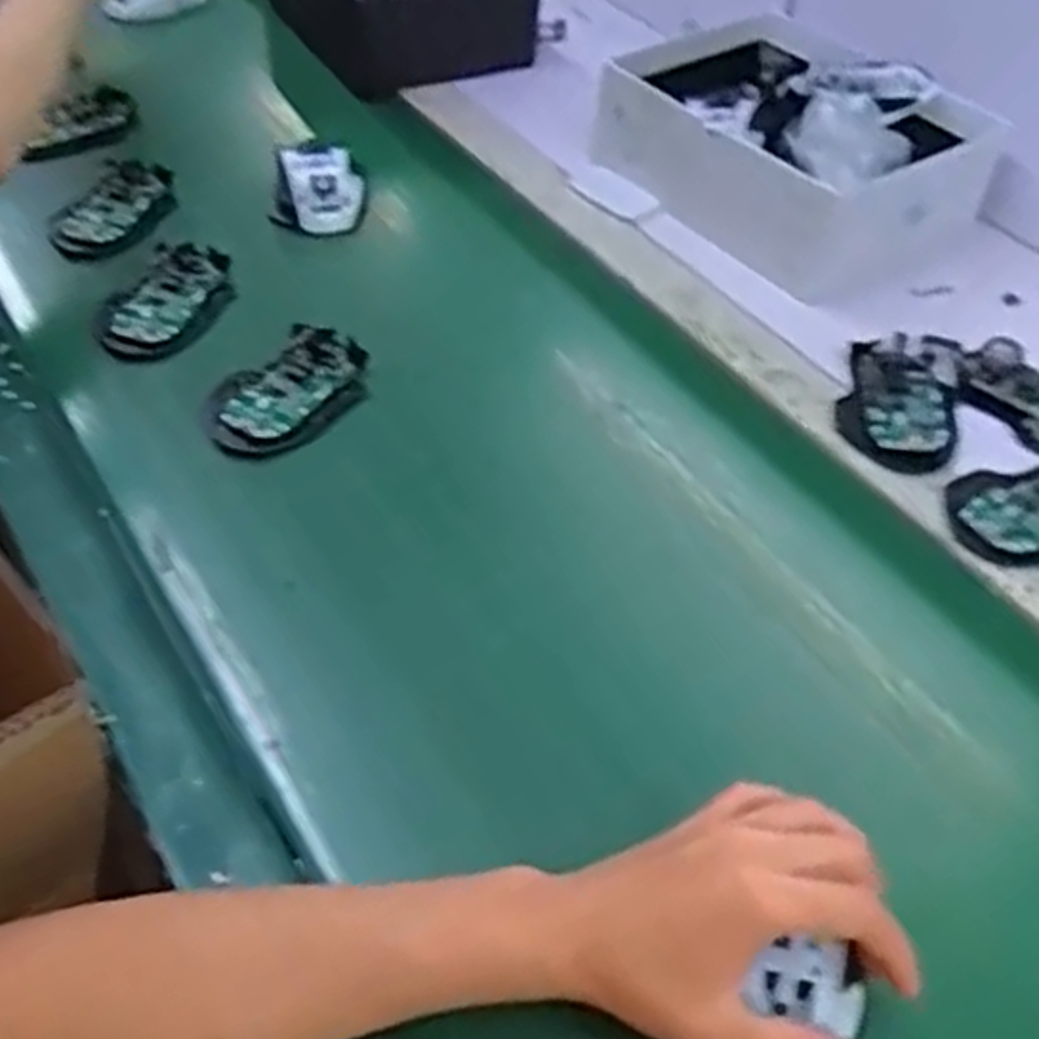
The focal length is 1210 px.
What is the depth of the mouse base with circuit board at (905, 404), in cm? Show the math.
Edges: (899, 334), (900, 473)
Actual size ≈ 8.8 cm
Size in the image = √((900 − 899)² + (473 − 334)²) = 139 px
Depth = focal length × actual size / size in the image = 1210 × 8.8 / 139 = 76.6 cm
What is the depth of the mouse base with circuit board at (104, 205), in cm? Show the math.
Edges: (66, 259), (161, 166)
Actual size ≈ 9.9 cm
Size in the image = √((161 − 66)² + (259 − 166)²) = 133 px
Depth = focal length × actual size / size in the image = 1210 × 9.9 / 133 = 90.1 cm
